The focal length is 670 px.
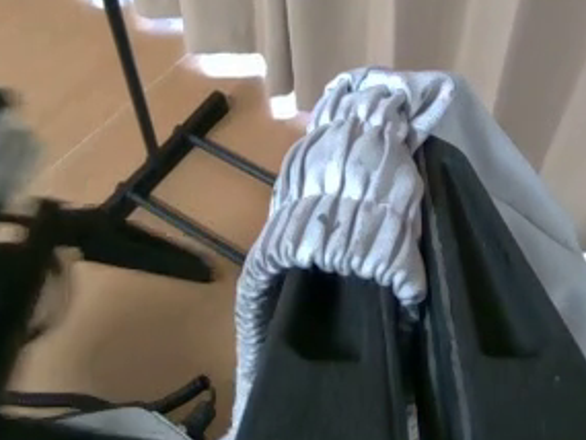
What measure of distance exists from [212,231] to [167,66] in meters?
0.389

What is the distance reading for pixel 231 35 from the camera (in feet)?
4.049

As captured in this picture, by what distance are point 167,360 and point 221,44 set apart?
23.25 inches

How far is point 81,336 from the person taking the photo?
1074 millimetres

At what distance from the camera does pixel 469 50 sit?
0.983 meters

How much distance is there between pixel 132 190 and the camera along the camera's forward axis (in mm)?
1162

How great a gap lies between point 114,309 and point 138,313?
0.133 ft

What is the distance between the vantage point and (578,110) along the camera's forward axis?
37.13 inches

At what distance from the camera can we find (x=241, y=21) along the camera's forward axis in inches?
46.83

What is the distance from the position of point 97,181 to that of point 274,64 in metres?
0.375

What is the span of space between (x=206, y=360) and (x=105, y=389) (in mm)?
152

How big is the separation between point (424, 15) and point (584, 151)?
0.325 m

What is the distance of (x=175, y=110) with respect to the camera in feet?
4.173

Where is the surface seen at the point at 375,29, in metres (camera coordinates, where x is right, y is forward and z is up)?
(0.134, 1.056, 0.306)

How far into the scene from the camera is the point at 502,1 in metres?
0.887

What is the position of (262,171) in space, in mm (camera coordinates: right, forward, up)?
(-50, 1170, 85)

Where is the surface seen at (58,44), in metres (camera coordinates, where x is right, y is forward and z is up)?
(-0.468, 1.364, 0.355)

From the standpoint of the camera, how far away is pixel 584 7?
0.807 meters
